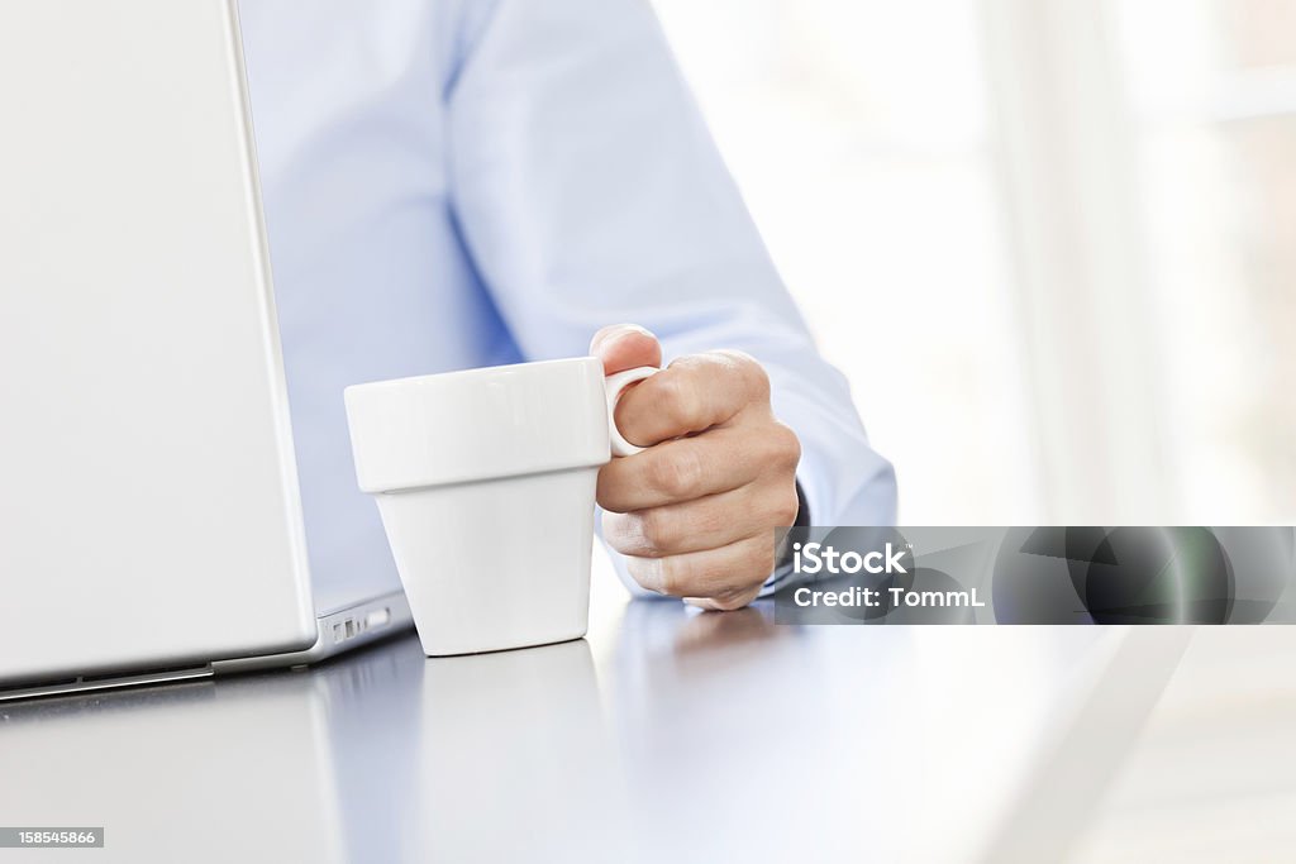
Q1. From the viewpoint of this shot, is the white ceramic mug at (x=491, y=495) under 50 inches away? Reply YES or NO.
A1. YES

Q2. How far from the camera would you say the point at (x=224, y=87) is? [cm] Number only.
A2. 60.7

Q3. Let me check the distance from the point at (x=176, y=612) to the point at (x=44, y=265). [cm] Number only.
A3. 12.4

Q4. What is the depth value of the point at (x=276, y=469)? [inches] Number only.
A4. 23.8

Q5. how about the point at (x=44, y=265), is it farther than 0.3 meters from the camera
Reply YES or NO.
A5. YES

